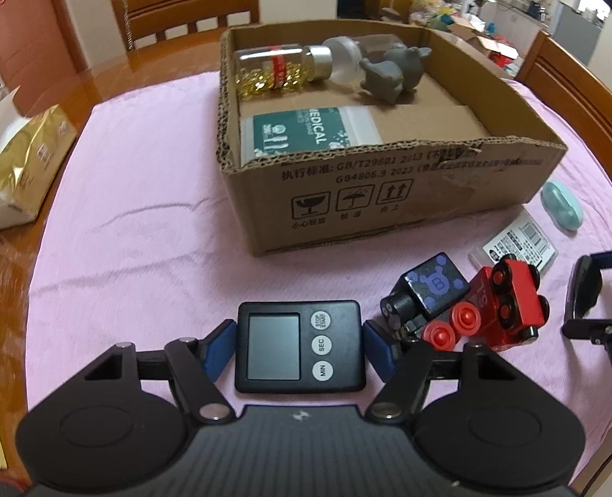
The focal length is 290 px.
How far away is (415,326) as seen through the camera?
135mm

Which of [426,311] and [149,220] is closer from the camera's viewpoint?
[426,311]

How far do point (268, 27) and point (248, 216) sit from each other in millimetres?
248

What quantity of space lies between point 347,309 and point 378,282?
0.039 metres

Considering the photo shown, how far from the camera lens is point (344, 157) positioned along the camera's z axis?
0.124m

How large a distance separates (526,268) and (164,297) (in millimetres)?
219

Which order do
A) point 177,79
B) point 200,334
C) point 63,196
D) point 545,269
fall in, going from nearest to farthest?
point 200,334, point 545,269, point 63,196, point 177,79

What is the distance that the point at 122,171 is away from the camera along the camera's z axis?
221 mm

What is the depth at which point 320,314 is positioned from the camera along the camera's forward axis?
145 mm

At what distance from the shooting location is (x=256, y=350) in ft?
0.446

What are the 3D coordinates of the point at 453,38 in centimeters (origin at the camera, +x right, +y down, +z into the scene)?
(33.9, -48.3, 47.3)

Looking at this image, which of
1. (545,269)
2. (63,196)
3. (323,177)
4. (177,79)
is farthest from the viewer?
(177,79)

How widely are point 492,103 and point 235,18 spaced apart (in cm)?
194.0

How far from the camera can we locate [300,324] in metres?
0.143

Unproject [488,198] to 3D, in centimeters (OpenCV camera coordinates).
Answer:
(13.5, -3.8, 18.3)

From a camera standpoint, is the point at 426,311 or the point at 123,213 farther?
the point at 123,213

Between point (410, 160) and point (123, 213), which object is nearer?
point (410, 160)

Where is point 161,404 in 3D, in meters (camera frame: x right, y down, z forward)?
(-0.034, 0.037, 0.056)

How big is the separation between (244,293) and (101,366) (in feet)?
0.341

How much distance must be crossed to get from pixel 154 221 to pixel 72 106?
0.349 meters

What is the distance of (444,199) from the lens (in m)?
0.173

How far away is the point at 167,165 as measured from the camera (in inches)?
8.78

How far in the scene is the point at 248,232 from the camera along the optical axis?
0.157 meters
